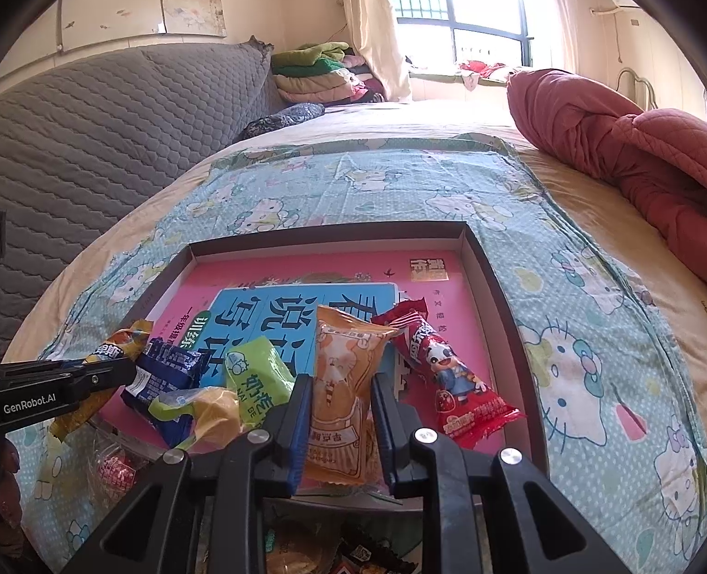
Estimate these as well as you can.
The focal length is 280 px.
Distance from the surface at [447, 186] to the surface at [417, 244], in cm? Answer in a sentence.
My estimate is 19 cm.
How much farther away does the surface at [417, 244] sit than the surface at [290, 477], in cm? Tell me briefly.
Around 20 cm, I think.
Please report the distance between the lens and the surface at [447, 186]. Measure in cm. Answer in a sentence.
The depth is 39 cm.
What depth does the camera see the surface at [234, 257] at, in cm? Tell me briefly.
Around 29 cm.
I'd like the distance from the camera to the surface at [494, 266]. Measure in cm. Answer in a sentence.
The depth is 25 cm.
